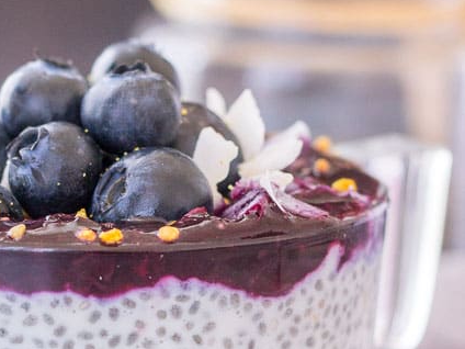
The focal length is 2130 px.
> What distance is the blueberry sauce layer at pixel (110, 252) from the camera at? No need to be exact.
approx. 26 centimetres
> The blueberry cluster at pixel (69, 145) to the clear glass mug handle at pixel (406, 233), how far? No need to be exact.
approx. 9 centimetres
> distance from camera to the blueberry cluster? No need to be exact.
approx. 27 centimetres
